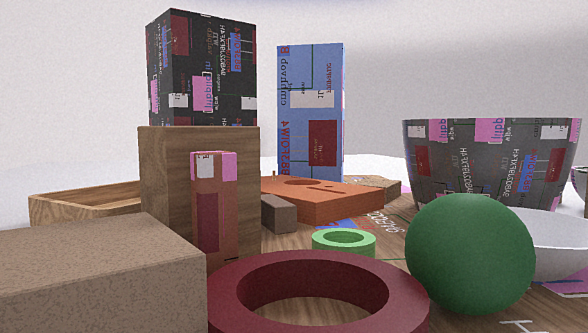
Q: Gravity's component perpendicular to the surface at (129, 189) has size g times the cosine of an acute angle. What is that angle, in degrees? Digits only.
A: 90
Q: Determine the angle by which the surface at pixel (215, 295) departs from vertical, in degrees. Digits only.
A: 90
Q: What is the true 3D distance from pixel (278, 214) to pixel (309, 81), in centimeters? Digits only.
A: 30.5
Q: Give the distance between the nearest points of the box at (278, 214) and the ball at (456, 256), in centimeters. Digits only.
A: 14.8
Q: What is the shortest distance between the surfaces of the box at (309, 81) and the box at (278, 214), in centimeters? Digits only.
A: 19.2
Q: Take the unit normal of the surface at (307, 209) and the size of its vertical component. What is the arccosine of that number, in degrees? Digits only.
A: 90
